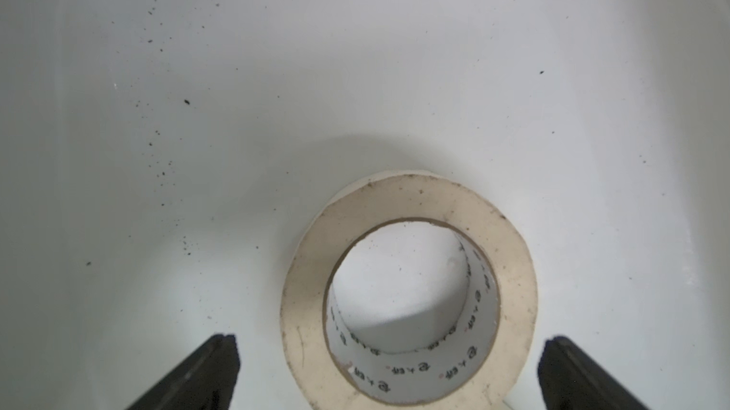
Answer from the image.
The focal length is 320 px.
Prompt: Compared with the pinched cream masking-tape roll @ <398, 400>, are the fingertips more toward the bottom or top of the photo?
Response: top

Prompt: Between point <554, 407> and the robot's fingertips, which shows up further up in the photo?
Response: the robot's fingertips

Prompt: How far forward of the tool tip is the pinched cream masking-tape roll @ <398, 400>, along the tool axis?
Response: 2.4 centimeters

